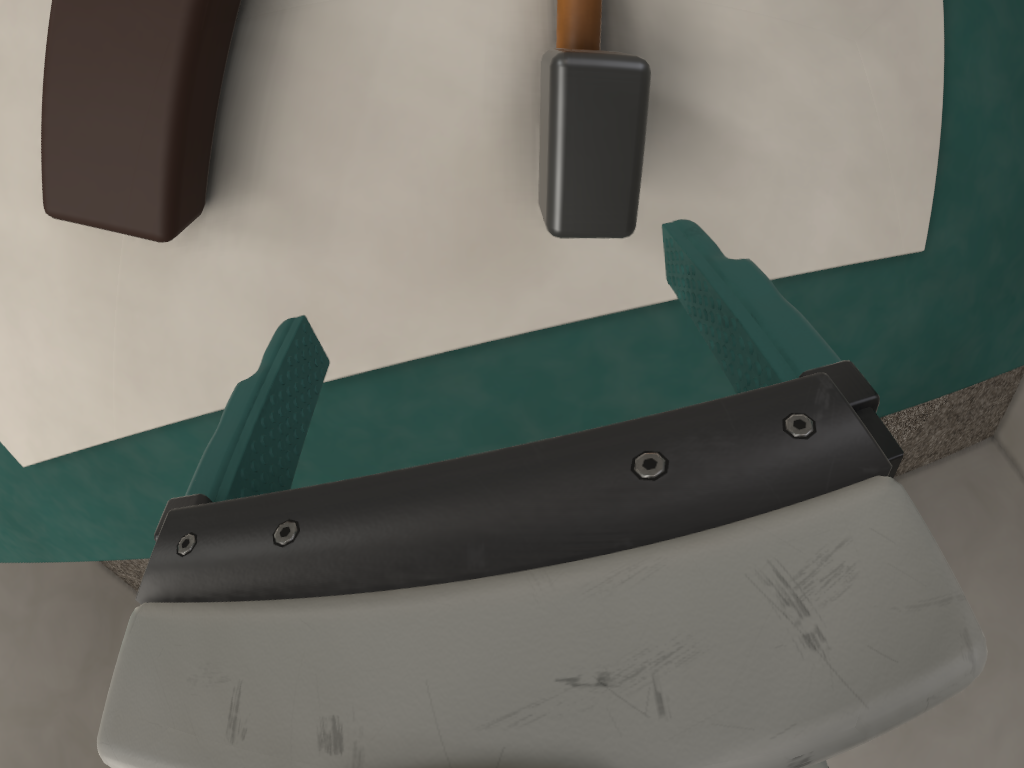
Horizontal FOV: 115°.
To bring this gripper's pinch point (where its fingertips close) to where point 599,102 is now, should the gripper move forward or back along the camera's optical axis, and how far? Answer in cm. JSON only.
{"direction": "forward", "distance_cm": 6.2}

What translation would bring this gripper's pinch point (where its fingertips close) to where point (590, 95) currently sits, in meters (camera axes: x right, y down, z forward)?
(0.045, -0.108, 0.060)

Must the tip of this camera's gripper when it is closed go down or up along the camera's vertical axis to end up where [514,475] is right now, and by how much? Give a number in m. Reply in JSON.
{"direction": "down", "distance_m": 0.039}

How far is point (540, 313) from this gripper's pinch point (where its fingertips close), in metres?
0.24

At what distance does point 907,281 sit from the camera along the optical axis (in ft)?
1.28

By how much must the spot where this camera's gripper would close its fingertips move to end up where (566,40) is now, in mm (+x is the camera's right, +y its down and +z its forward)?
(39, -165, 88)

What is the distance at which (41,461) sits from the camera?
459mm

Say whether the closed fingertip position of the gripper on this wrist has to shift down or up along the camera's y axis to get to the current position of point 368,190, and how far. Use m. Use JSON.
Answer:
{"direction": "up", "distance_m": 0.101}

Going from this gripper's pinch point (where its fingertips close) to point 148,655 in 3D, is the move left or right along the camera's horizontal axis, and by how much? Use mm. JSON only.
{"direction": "left", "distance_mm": 42}

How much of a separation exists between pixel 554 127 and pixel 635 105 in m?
0.04

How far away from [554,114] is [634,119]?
39mm

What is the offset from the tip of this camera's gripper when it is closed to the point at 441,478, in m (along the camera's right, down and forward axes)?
(-0.001, 0.040, -0.083)

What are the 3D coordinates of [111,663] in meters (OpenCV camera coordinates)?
(-2.259, 1.577, 1.923)

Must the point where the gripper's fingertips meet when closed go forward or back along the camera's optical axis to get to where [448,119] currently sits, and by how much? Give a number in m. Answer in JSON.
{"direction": "forward", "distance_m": 0.135}

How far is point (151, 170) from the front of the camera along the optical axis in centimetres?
22.5

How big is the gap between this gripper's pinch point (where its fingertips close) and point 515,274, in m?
0.22

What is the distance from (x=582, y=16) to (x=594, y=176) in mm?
99

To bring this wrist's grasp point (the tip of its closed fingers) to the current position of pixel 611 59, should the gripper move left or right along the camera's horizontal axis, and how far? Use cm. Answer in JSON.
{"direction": "right", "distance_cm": 5.5}

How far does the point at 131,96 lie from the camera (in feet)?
0.64

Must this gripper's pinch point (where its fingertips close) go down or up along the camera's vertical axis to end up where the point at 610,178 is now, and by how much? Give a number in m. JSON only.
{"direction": "up", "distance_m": 0.076}
